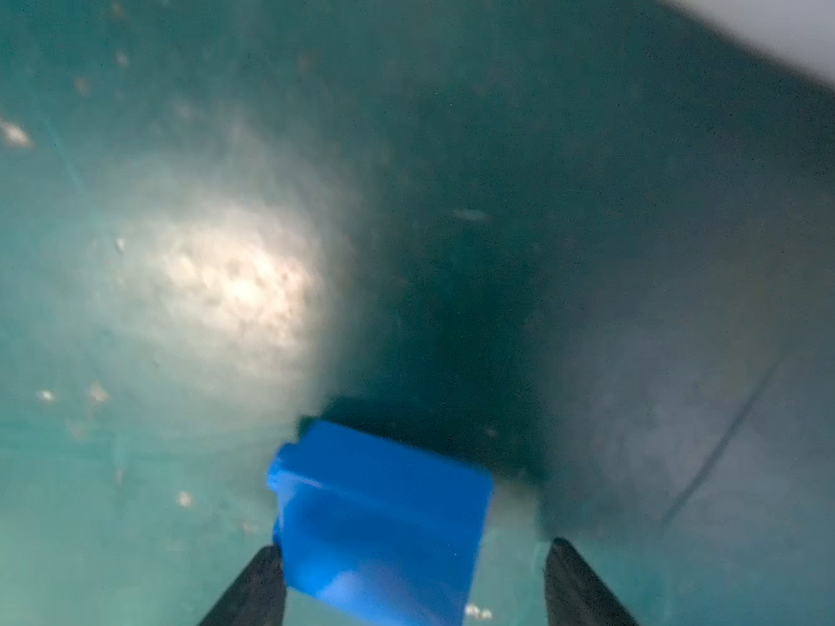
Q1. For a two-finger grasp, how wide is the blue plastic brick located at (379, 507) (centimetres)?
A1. Looks like 3.9 centimetres.

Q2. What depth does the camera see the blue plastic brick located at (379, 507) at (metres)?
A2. 0.079 metres.

